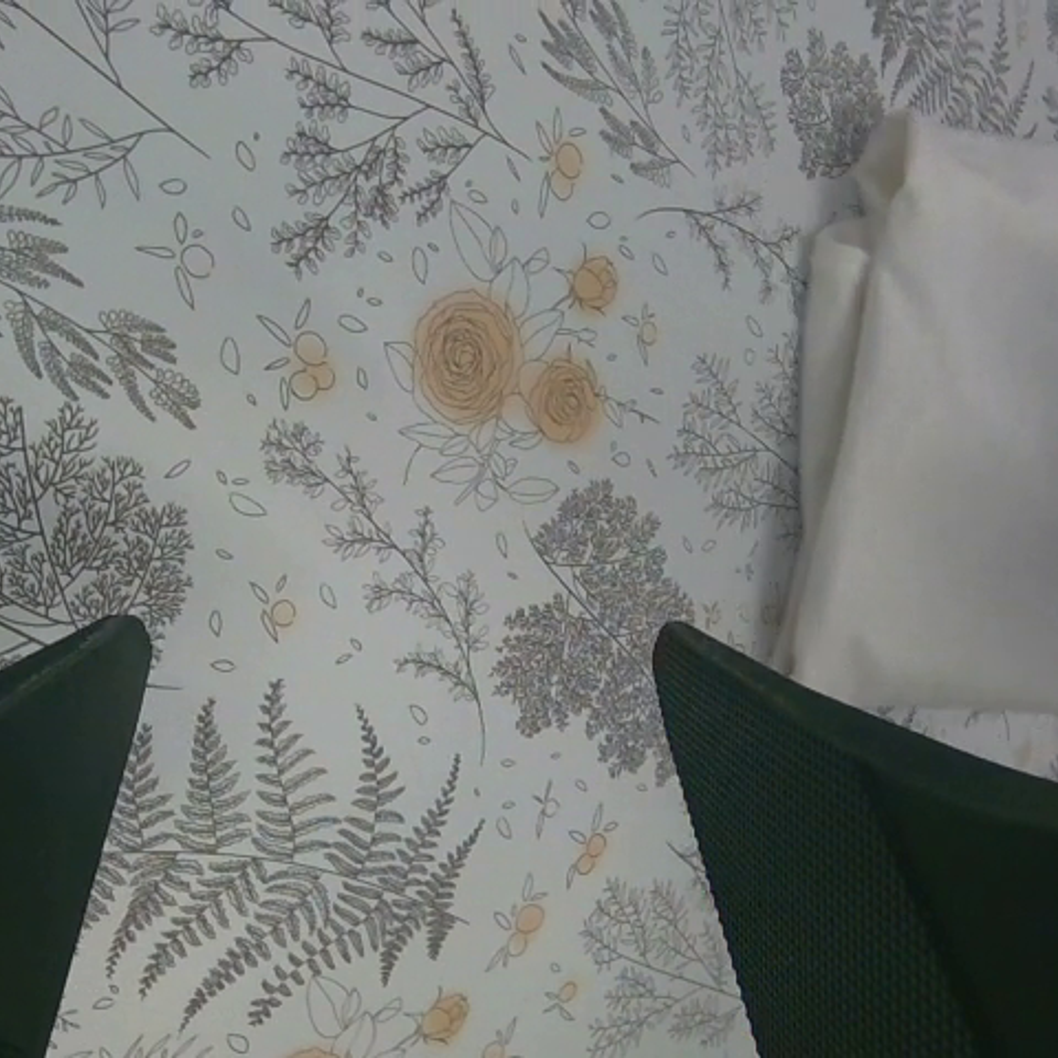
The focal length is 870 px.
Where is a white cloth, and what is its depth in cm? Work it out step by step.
Pixel: (959, 567)
Edges: (948, 706), (976, 135)
Apparent size = sqrt((976 - 948)^2 + (706 - 135)^2) = 572 px
True size: about 24.6 cm
Depth = focal length * true size / apparent size = 870 * 24.6 / 572 = 37.4 cm
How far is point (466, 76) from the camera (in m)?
0.243
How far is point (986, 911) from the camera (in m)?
0.065
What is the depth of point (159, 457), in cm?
21.4
